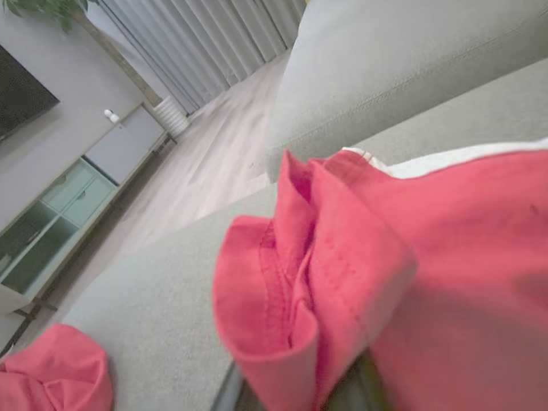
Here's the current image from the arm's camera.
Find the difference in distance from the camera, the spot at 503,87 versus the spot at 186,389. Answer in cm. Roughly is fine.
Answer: About 4 cm
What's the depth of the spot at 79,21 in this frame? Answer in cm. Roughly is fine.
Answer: About 292 cm
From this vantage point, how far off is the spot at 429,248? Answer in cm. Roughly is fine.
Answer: About 11 cm
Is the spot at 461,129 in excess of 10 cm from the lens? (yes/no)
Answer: Yes
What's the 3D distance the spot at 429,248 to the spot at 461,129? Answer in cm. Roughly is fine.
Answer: About 16 cm
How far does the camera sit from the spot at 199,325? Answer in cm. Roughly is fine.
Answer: About 23 cm
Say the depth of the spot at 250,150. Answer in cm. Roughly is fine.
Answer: About 166 cm
